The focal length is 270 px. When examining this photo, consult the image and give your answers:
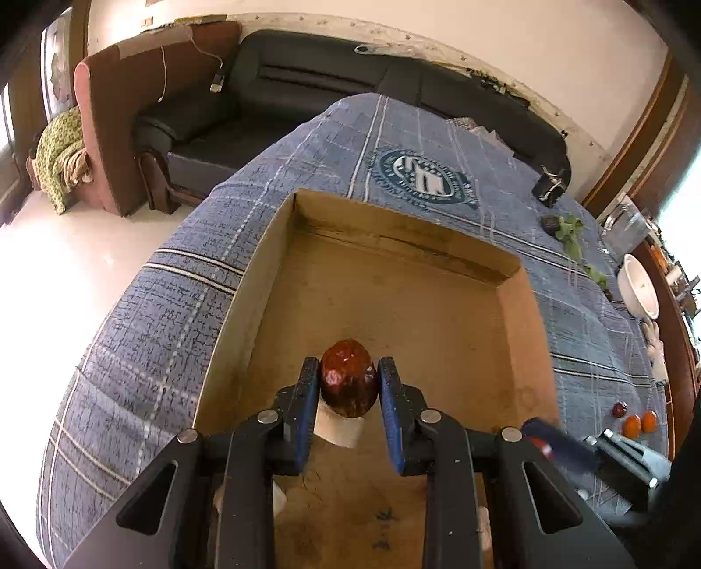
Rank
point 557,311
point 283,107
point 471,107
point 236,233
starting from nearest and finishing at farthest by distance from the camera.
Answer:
point 236,233 → point 557,311 → point 471,107 → point 283,107

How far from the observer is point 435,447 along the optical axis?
0.06m

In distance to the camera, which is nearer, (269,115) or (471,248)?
(471,248)

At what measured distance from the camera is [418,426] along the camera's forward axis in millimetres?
74

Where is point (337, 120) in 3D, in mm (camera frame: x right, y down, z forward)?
(-18, -261, 341)

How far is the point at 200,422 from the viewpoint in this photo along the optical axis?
92 millimetres

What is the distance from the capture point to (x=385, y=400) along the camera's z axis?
3.64 inches

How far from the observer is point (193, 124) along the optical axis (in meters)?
0.84

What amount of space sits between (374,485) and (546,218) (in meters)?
0.44

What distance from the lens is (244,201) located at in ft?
0.67

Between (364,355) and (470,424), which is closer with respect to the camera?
(364,355)

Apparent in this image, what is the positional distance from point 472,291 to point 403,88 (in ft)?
3.81

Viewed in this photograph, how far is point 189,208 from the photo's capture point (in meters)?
1.15

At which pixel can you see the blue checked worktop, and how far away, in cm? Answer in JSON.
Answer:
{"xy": [184, 280], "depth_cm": 15.2}

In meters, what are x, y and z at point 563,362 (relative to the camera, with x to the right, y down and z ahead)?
(0.218, 0.069, 0.204)

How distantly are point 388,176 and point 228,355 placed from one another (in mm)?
260

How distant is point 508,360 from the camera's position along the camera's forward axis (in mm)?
187

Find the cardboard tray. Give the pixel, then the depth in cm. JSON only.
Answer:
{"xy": [385, 228], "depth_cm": 19.9}

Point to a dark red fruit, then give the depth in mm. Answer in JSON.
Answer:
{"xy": [348, 379], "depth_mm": 104}

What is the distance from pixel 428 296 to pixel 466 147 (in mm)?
410

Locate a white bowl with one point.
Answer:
(637, 287)
